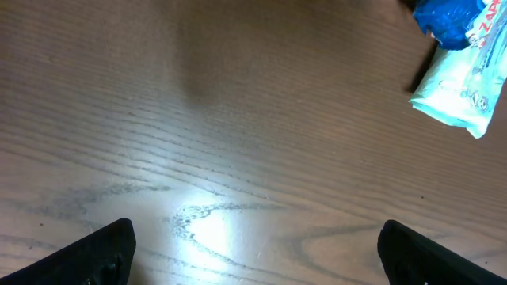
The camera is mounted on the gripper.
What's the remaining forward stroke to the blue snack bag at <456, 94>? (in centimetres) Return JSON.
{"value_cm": 13.4}
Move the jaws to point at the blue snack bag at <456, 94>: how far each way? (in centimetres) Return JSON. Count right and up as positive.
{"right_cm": 16.5, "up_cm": 1.6}
